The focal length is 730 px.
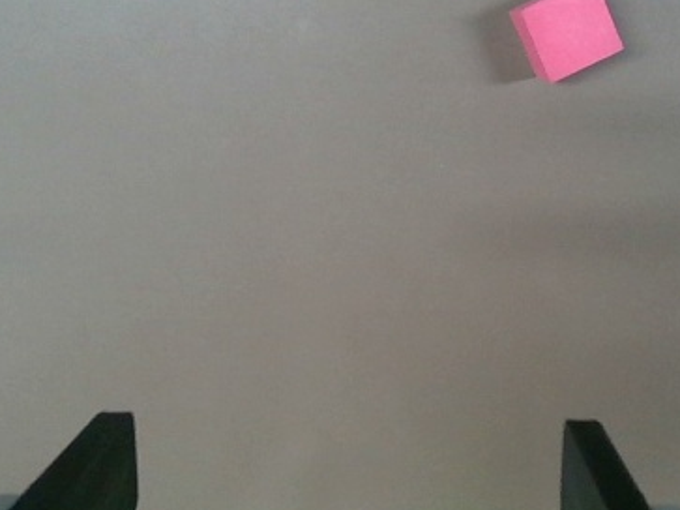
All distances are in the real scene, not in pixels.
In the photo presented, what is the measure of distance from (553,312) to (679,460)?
0.20 m

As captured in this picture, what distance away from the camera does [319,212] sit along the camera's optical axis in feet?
2.08

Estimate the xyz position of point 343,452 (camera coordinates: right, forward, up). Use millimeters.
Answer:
(5, 709, -185)

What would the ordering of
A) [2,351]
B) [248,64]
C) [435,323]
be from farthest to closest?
[2,351]
[435,323]
[248,64]

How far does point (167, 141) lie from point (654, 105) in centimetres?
41.3

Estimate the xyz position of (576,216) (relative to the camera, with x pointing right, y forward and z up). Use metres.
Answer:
(0.204, 0.614, 0.033)

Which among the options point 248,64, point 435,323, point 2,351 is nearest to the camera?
point 248,64

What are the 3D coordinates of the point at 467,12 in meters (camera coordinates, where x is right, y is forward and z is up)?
(0.103, 0.568, 0.197)

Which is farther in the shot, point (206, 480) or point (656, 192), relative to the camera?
point (206, 480)

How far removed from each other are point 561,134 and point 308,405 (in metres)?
0.34

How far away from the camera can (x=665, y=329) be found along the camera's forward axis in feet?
2.10

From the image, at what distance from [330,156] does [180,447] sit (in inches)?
12.56

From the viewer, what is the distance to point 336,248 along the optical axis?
644 mm

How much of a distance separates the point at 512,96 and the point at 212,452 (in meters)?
0.43

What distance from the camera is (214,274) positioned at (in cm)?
66.2

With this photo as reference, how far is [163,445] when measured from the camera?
0.72 metres

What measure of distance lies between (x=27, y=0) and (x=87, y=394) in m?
0.36

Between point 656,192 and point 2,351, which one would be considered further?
point 2,351

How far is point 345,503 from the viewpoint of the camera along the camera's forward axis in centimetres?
72.7

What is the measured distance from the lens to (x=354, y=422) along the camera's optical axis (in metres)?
0.70

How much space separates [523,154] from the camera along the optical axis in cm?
60.1

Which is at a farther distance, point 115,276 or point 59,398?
point 59,398

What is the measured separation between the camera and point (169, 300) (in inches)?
26.55
